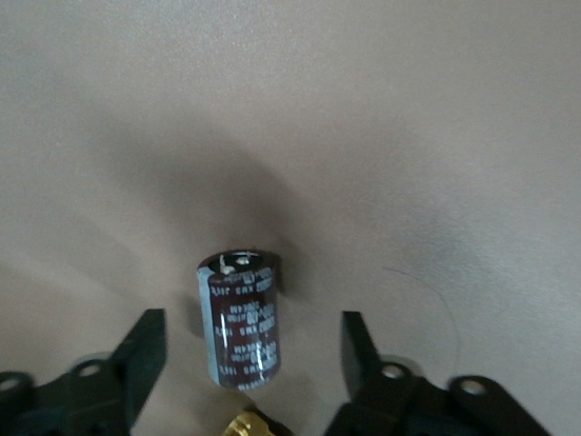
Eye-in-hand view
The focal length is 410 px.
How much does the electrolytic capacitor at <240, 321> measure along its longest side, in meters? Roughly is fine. It's about 0.05 m long.
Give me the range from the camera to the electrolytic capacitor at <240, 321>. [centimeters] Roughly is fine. Somewhere near 15 cm.
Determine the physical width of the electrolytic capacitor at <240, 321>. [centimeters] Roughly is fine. Somewhere near 3 cm.
